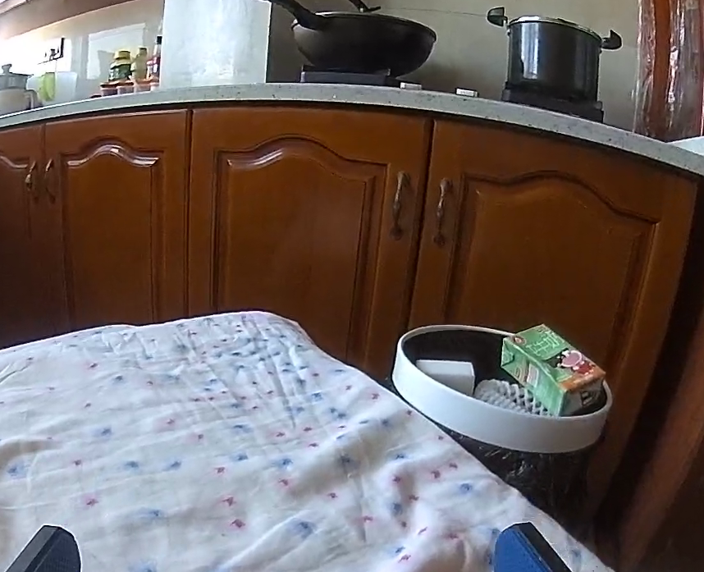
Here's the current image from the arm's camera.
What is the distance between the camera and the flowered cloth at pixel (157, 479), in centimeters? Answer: 27.2 centimeters from the camera.
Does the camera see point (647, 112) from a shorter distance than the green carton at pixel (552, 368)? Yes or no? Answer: no
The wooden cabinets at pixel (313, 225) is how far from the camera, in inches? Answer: Approximately 35.4 inches.
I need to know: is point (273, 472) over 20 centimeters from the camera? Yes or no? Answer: yes
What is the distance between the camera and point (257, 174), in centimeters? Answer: 90.9 centimeters.
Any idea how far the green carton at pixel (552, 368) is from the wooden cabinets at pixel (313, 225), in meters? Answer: Close to 0.588 meters.
